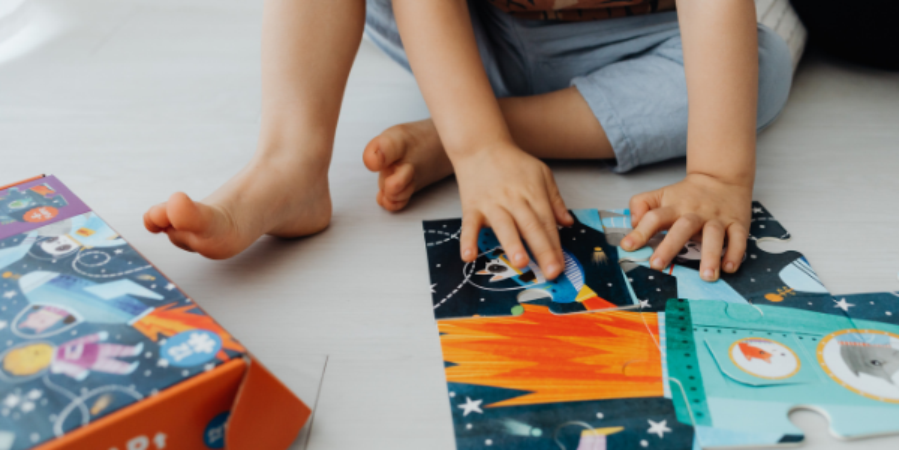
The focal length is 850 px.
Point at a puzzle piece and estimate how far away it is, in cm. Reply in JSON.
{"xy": [731, 285], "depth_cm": 63.3}
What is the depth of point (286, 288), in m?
0.641
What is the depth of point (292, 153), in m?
0.688
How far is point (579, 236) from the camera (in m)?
0.694
